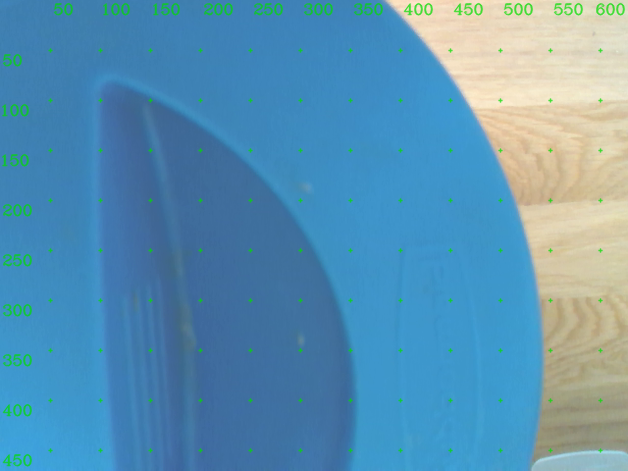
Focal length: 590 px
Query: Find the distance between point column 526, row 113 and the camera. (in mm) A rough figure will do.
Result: About 309mm.
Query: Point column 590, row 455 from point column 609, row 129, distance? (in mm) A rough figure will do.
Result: About 166mm apart.
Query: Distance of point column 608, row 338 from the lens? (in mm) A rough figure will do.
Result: Roughly 320mm.
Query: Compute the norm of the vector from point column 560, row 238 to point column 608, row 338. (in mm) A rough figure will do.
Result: Around 60mm, point to point.
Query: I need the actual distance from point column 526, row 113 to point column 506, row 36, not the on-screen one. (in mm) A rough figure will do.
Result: That's roughly 40mm.
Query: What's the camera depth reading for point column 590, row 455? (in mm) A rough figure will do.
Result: Roughly 300mm.
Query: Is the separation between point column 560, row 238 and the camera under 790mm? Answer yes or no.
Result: Yes
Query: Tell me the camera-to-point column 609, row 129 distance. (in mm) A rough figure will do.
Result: Somewhere near 309mm.
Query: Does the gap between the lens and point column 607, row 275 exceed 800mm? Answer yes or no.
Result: No
